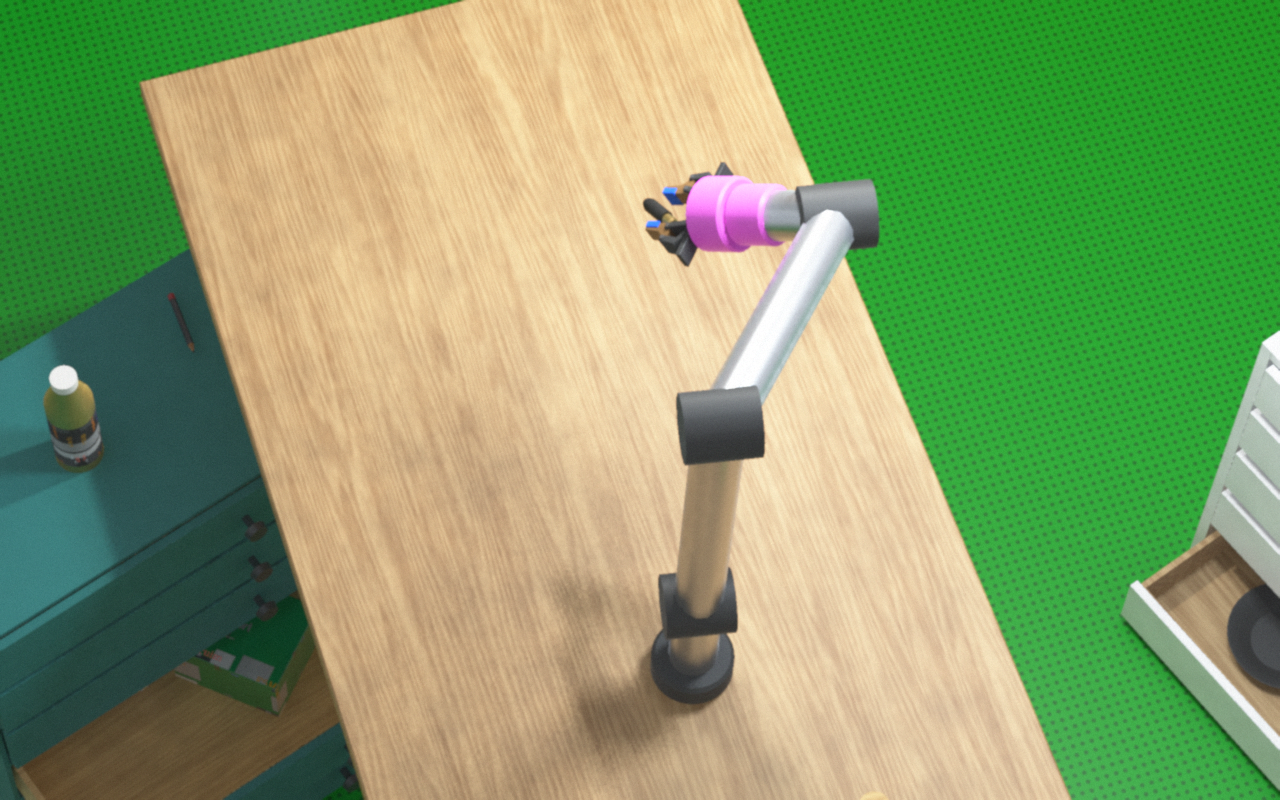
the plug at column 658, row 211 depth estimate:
366 centimeters
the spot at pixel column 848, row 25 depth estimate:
514 centimeters
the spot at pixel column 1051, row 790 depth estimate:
376 centimeters
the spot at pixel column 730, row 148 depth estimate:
413 centimeters
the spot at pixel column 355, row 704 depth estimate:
378 centimeters
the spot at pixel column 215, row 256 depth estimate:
404 centimeters
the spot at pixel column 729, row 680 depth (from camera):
379 centimeters
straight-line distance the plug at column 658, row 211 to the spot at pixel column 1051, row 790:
72 centimeters
